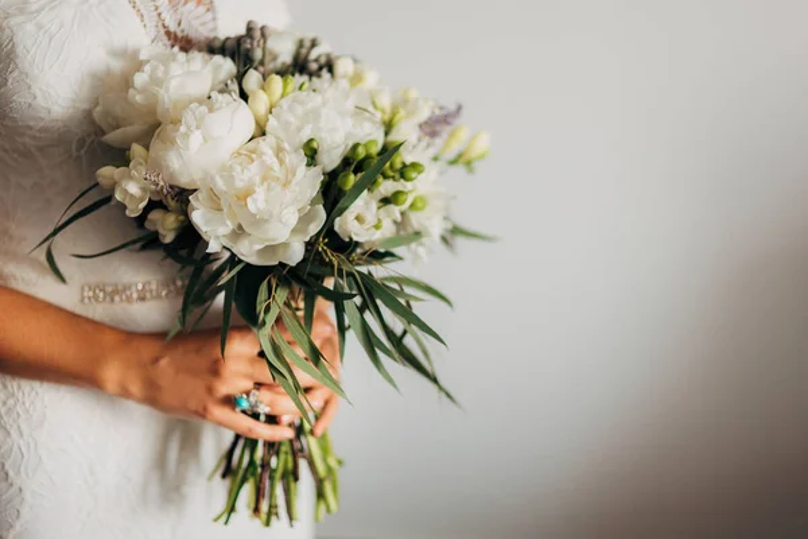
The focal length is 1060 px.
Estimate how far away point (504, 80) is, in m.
0.909
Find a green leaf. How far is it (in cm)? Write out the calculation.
Position in the image: (228, 309)
Edge pixels: (222, 357), (233, 271)
Span in pixels = sqrt((233 - 222)**2 + (357 - 271)**2) = 87 px
Actual span ~ 5.2 cm
Distance = focal length * actual span / span in pixels = 1060 * 5.2 / 87 = 63.4 cm
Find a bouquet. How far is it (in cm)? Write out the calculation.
Position in the image: (284, 216)
Edge pixels: (232, 38), (337, 507)
Span in pixels = sqrt((337 - 232)**2 + (507 - 38)**2) = 481 px
Actual span ~ 28.5 cm
Distance = focal length * actual span / span in pixels = 1060 * 28.5 / 481 = 62.8 cm
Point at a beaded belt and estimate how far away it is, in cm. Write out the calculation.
Position in the image: (131, 291)
Edge pixels: (81, 295), (183, 287)
Span in pixels = sqrt((183 - 81)**2 + (295 - 287)**2) = 102 px
Actual span ~ 6.7 cm
Distance = focal length * actual span / span in pixels = 1060 * 6.7 / 102 = 69.6 cm
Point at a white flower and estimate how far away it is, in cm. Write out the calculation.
Position in the image: (159, 92)
Edge pixels: (101, 127), (224, 57)
Span in pixels = sqrt((224 - 101)**2 + (127 - 57)**2) = 142 px
Actual span ~ 8.2 cm
Distance = focal length * actual span / span in pixels = 1060 * 8.2 / 142 = 61.2 cm
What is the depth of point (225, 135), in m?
0.591
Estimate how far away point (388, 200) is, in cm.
65.1
